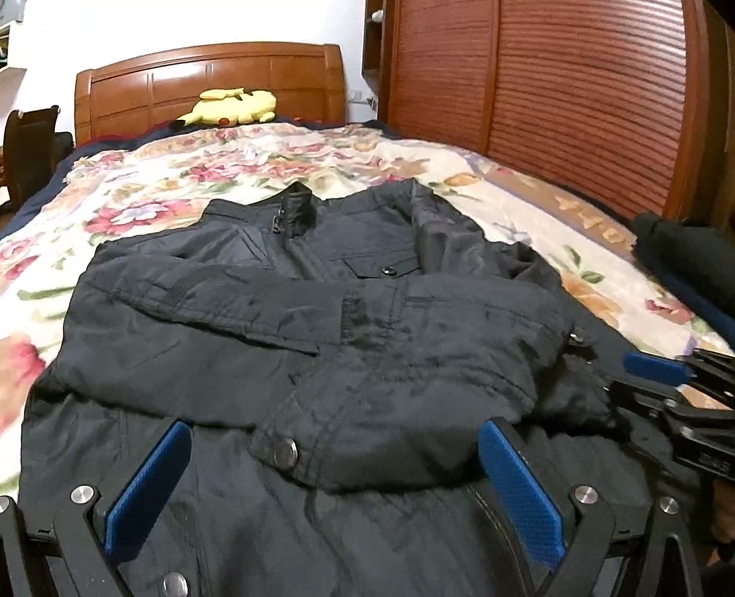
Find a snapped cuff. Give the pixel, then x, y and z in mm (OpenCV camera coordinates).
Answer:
(286, 454), at (-41, 80, 162)

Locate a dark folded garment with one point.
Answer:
[701,263]

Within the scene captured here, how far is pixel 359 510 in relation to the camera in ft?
0.462

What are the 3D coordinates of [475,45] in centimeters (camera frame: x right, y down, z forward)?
(39.6, -88.7, 92.5)

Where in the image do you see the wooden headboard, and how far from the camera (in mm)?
(208, 81), 1308 mm

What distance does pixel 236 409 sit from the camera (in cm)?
19.1

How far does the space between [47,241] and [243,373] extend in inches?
21.56

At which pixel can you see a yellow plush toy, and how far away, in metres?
(230,108), 1.275 metres

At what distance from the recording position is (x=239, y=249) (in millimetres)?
375

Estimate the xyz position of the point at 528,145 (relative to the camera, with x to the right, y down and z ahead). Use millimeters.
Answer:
(486, -461, 886)

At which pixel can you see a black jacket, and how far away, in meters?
(320, 342), 0.248 meters

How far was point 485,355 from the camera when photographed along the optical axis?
0.533 ft

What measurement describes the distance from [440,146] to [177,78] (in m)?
1.302

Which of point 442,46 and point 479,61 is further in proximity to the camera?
point 442,46

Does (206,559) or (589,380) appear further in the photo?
(589,380)

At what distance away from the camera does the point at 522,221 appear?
1.855 ft

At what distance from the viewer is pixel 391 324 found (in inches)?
7.75

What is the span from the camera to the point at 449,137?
119.4 cm

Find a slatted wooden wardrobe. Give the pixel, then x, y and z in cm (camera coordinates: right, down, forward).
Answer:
(538, 62), at (51.3, -69.4, 74.3)

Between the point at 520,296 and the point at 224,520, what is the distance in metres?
0.198

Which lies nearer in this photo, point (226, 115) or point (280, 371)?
point (280, 371)

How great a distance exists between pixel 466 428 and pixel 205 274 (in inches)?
9.89

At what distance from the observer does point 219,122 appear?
4.129 ft
